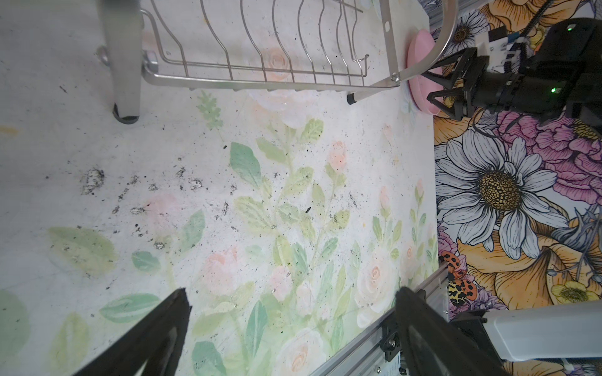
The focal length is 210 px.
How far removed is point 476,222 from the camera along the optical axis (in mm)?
616

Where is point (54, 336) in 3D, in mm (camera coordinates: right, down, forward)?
(-157, 96, 139)

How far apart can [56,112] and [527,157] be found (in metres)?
0.855

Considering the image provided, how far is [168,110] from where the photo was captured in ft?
0.605

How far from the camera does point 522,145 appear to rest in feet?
1.791

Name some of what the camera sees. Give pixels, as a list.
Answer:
- pink plate (423, 94)

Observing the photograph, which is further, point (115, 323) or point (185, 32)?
point (185, 32)

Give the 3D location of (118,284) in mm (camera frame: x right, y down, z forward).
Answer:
(-133, 73, 160)

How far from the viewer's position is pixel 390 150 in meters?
0.446

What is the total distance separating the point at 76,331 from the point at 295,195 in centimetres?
21.4

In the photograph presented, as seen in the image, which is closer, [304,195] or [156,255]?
[156,255]

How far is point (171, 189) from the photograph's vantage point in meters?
0.184

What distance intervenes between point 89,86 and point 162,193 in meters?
0.087

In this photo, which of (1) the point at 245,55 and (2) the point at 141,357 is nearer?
(2) the point at 141,357

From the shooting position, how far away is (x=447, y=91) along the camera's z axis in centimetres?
45.7

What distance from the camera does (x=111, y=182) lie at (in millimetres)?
159

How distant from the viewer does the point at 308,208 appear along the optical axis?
0.289 meters

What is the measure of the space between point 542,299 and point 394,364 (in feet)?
1.407
